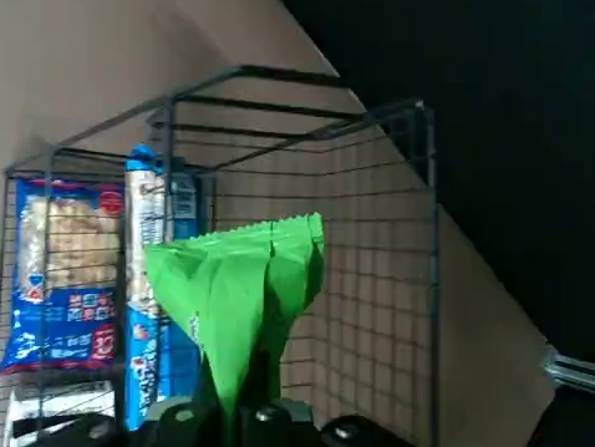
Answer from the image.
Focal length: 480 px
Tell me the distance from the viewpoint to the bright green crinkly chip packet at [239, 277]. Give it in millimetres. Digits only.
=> 140
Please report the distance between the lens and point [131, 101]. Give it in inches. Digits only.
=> 22.0
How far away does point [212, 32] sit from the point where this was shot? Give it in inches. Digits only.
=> 23.8
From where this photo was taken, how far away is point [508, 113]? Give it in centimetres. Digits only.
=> 55.3
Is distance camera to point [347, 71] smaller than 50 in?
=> Yes.
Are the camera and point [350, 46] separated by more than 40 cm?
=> Yes.
